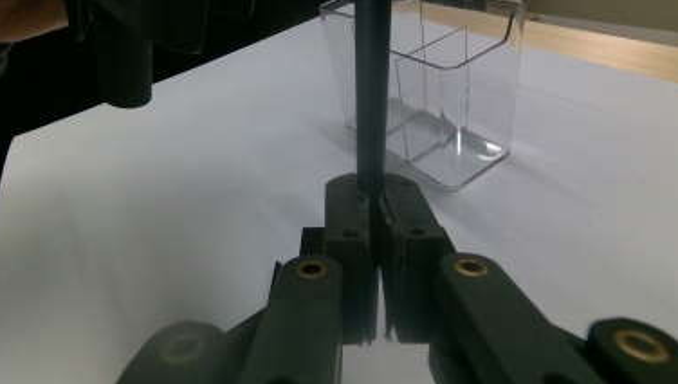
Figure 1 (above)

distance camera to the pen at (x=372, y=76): 7.7 cm
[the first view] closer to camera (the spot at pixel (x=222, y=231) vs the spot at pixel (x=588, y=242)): the spot at pixel (x=588, y=242)
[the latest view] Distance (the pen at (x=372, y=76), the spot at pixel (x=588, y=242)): 18.5 cm
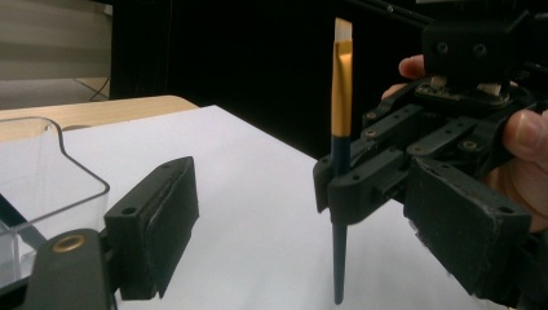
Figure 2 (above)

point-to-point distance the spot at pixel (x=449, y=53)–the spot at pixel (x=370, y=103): 98.8 cm
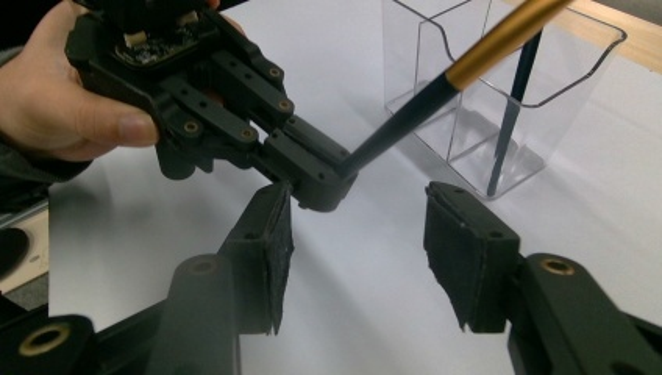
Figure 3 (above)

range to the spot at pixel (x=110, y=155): 31.6 cm
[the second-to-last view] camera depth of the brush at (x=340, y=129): 11.1 cm
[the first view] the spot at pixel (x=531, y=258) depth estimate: 20.5 cm
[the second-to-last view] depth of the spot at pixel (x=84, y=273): 5.2 cm
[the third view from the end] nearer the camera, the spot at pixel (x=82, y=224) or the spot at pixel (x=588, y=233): the spot at pixel (x=588, y=233)
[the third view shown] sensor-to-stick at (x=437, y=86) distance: 9.1 cm
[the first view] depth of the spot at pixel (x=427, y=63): 20.7 cm
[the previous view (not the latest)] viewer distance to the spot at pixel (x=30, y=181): 17.0 cm
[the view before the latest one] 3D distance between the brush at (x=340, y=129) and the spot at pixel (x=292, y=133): 114.5 cm
